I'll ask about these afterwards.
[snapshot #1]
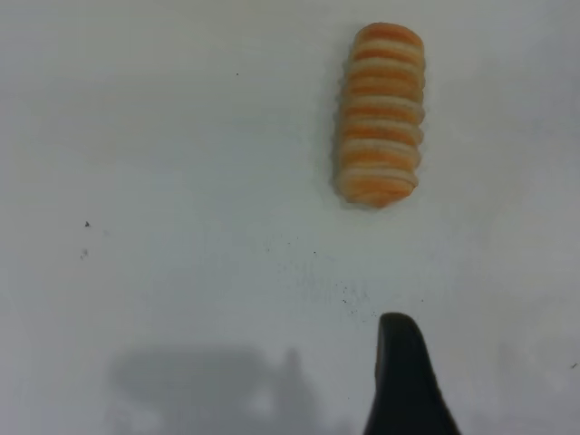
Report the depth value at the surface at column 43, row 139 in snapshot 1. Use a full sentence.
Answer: In camera coordinates, the surface at column 43, row 139 in snapshot 1 has a depth of 15.9 inches.
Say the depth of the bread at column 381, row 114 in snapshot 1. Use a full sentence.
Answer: Looking through the camera, the bread at column 381, row 114 in snapshot 1 is about 16.0 inches away.
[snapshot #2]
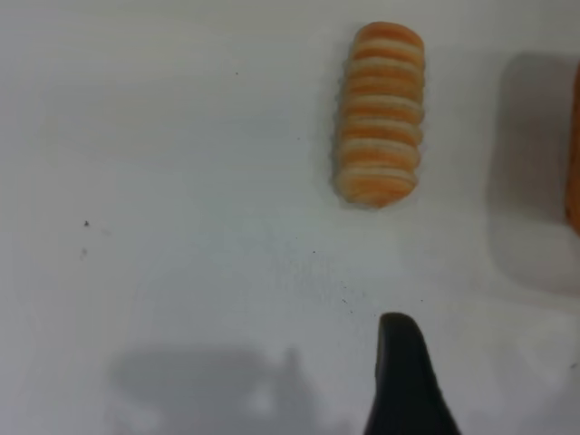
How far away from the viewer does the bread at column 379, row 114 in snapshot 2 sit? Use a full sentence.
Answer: Looking through the camera, the bread at column 379, row 114 in snapshot 2 is about 16.0 inches away.
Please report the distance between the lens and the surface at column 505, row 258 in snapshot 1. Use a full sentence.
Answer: The surface at column 505, row 258 in snapshot 1 has a depth from the camera of 16.9 inches.
